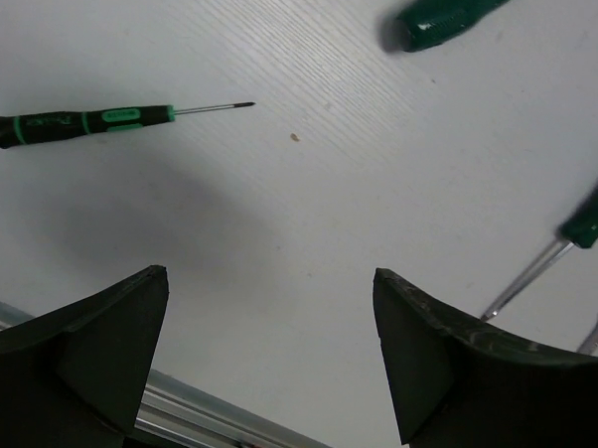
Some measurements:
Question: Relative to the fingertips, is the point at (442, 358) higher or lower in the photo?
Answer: lower

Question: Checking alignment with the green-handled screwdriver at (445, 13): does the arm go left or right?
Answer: right

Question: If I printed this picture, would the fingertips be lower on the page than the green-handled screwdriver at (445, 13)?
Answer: yes

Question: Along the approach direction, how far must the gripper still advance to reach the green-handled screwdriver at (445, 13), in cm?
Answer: 15.3cm

